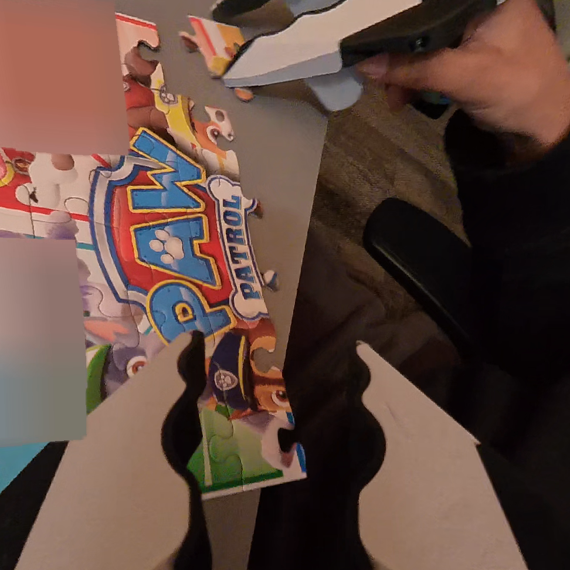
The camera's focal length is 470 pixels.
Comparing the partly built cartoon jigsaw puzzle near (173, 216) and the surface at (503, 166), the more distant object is the surface at (503, 166).
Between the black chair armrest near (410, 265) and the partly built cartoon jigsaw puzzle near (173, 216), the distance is 23.8 centimetres.
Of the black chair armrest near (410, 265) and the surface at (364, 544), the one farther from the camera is the black chair armrest near (410, 265).
